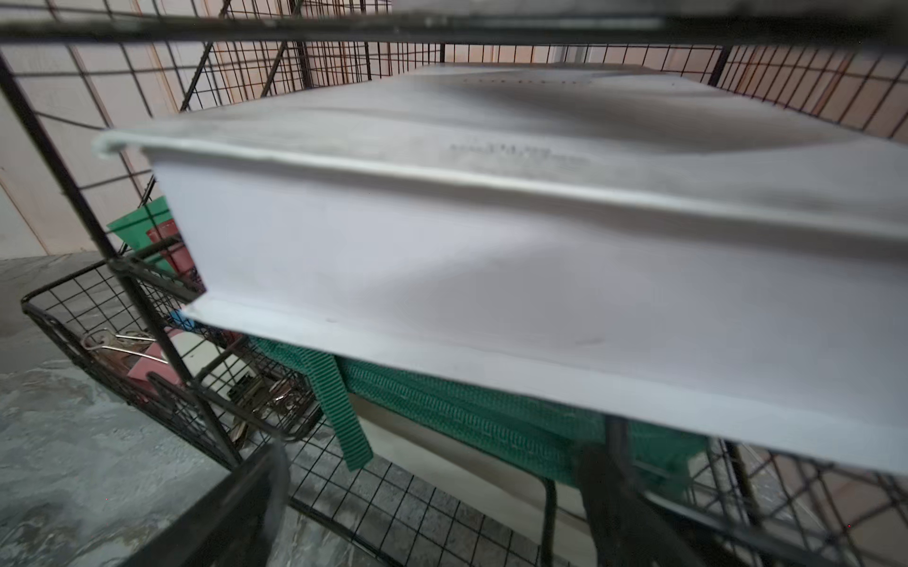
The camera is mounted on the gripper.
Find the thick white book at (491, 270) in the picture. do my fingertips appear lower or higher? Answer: lower
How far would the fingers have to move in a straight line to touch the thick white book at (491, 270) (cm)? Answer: ~6 cm
